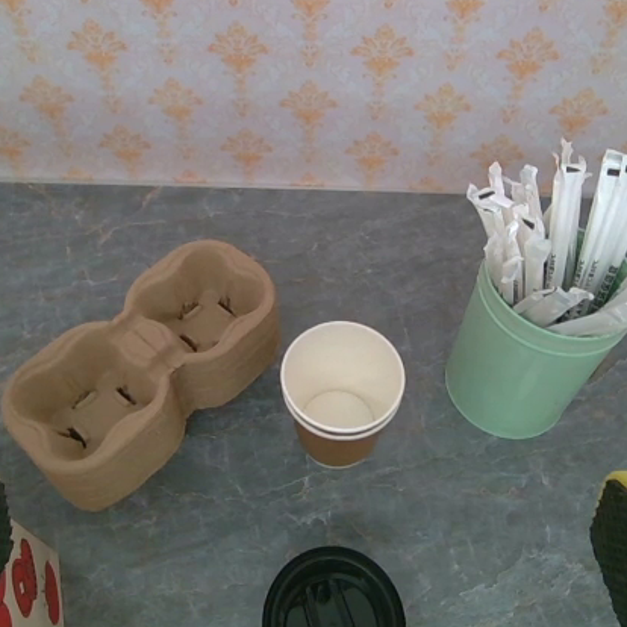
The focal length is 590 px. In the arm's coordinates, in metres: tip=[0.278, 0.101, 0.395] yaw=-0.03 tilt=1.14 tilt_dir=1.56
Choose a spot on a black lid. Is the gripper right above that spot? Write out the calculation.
Black lid: at (333, 606)
Spot straight below the gripper: below the picture
Gap right in the picture ≈ 0.012 m
Gap up in the picture ≈ 0.045 m
Picture right, in the arm's axes = (cos(yaw), sin(yaw)) = (cos(-0.03), sin(-0.03)) = (1.000, -0.030)
Picture up, in the arm's axes = (-sin(yaw), cos(yaw)) = (0.030, 1.000)
Move = gap right × picture right + gap up × picture up = 0.012 × (1.000, -0.030) + 0.045 × (0.030, 1.000) = (0.013, 0.045) m
New position = tip + move = (0.278, 0.101) + (0.013, 0.045) = (0.291, 0.146) m
Length of the move = √(0.013² + 0.045²) = 0.047 m
Lined up (within 0.02 m)? 0.047 ≥ 0.02, so no
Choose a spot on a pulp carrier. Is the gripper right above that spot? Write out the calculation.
Pulp carrier: at (143, 371)
Spot straight below the gripper: below the picture
Gap right in the picture ≈ -0.122 m
Gap up in the picture ≈ 0.184 m
Picture right, in the arm's axes = (cos(yaw), sin(yaw)) = (cos(-0.03), sin(-0.03)) = (1.000, -0.030)
Picture up, in the arm's axes = (-sin(yaw), cos(yaw)) = (0.030, 1.000)
Move = gap right × picture right + gap up × picture up = -0.122 × (1.000, -0.030) + 0.184 × (0.030, 1.000) = (-0.116, 0.188) m
New position = tip + move = (0.278, 0.101) + (-0.116, 0.188) = (0.162, 0.289) m
Length of the move = √((-0.116)² + 0.188²) = 0.221 m
Lined up (within 0.02 m)? 0.221 ≥ 0.02, so no
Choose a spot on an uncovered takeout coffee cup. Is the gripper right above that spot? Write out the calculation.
Uncovered takeout coffee cup: at (341, 399)
Spot straight below the gripper: below the picture
Gap right in the picture ≈ 0.024 m
Gap up in the picture ≈ 0.206 m
Picture right, in the arm's axes = (cos(yaw), sin(yaw)) = (cos(-0.03), sin(-0.03)) = (1.000, -0.030)
Picture up, in the arm's axes = (-sin(yaw), cos(yaw)) = (0.030, 1.000)
Move = gap right × picture right + gap up × picture up = 0.024 × (1.000, -0.030) + 0.206 × (0.030, 1.000) = (0.030, 0.205) m
New position = tip + move = (0.278, 0.101) + (0.030, 0.205) = (0.308, 0.306) m
Length of the move = √(0.030² + 0.205²) = 0.207 m
Lined up (within 0.02 m)? 0.207 ≥ 0.02, so no
